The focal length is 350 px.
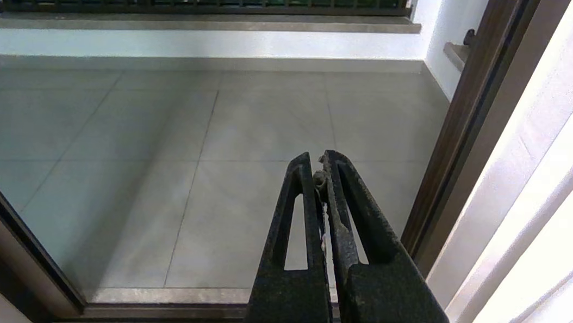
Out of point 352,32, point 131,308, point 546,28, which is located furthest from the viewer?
point 352,32

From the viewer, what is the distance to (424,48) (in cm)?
194.7

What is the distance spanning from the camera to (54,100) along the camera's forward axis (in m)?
1.702

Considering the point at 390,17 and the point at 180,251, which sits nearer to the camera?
the point at 180,251

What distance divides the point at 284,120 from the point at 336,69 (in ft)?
1.557

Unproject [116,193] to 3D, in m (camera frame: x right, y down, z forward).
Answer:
(-0.628, 0.118, 1.301)

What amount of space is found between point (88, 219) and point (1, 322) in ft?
1.222

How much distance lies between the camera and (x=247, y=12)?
2.037 m

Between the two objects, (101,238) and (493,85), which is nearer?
(493,85)

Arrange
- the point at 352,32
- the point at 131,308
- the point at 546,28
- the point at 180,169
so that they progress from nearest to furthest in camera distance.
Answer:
the point at 546,28 → the point at 131,308 → the point at 180,169 → the point at 352,32

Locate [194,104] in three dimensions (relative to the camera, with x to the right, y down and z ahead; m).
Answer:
(-0.422, -0.263, 1.639)

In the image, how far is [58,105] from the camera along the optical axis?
5.495 feet

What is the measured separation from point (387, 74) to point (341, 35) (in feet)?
1.169

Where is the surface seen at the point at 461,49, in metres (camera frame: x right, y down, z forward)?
(0.833, -0.527, 1.654)

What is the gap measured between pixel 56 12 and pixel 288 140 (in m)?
1.688

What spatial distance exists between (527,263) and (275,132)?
107.2cm

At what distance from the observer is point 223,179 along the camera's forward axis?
1.322 m

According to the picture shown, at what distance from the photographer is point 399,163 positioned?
1.341 metres

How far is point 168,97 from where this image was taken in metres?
1.678

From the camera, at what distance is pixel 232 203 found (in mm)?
1247

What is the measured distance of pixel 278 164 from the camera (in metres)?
1.361

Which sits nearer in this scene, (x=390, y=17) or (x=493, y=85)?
(x=493, y=85)

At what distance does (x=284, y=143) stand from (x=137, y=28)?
1157mm
